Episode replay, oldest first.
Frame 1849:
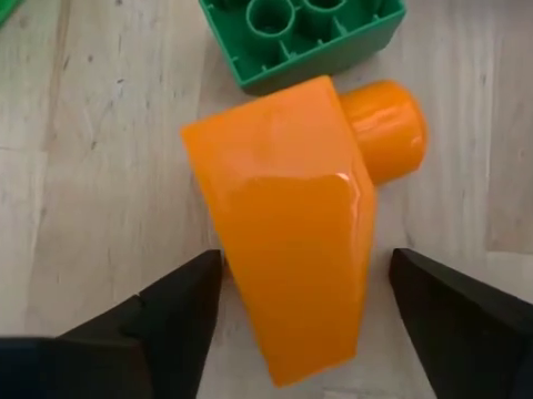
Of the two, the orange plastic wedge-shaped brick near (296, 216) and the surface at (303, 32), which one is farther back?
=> surface at (303, 32)
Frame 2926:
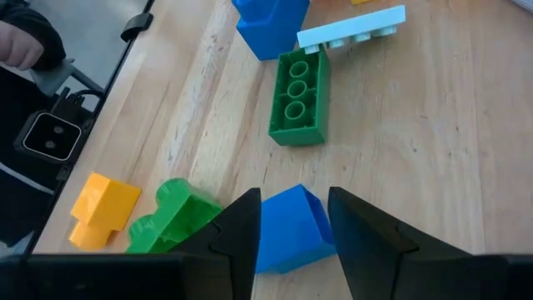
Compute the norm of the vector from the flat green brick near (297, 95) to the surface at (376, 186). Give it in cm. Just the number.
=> 7.6
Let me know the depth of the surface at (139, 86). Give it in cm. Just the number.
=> 31.4
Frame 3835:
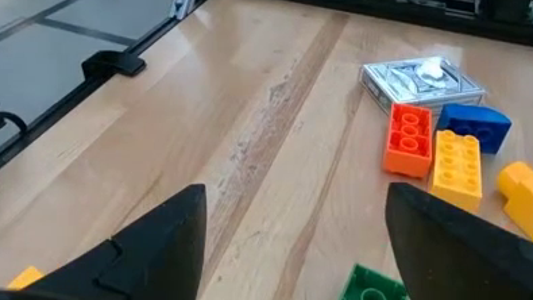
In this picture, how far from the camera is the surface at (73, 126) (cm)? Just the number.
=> 35.9
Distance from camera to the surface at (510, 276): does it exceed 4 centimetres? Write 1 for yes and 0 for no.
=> 1
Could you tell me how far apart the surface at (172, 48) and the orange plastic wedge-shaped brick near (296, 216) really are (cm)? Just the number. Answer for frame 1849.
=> 7.5
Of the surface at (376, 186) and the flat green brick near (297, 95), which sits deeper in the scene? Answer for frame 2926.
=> flat green brick near (297, 95)
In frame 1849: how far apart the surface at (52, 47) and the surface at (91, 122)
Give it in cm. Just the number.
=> 2.9
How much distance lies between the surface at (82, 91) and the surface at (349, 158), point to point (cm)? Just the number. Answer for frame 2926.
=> 33.5
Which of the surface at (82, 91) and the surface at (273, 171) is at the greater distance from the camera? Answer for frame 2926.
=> surface at (82, 91)
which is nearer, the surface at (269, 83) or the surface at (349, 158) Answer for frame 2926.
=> surface at (349, 158)
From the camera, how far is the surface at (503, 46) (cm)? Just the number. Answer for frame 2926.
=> 14.6
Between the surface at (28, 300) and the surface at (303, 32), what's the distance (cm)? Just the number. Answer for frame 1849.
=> 11.6
